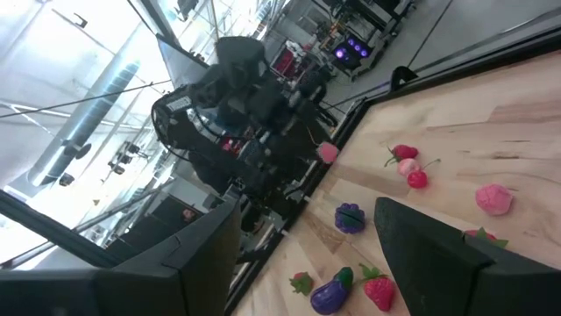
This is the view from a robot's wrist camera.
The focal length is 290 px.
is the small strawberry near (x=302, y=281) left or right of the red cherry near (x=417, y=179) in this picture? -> Left
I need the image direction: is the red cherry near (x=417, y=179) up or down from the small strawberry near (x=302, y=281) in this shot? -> Up
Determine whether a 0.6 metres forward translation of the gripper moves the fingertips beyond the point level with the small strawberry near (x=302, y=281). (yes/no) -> Yes
